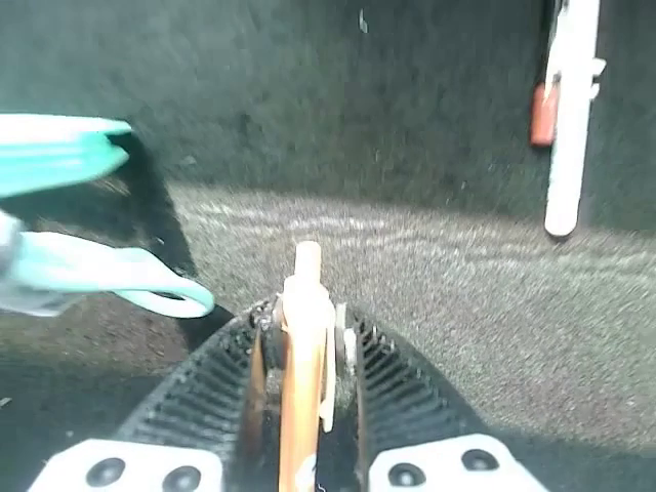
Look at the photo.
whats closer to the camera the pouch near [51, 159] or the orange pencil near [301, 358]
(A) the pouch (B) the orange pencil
(B) the orange pencil

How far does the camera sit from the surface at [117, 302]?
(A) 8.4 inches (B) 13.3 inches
(A) 8.4 inches

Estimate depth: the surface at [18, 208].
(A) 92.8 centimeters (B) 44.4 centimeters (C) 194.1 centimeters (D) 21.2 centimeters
(D) 21.2 centimeters

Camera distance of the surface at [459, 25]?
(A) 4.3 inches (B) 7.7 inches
(B) 7.7 inches

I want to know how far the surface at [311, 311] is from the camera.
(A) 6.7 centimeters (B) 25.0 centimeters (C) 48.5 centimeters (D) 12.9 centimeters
(D) 12.9 centimeters

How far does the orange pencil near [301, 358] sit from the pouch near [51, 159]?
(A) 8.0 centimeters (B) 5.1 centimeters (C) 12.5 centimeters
(C) 12.5 centimeters

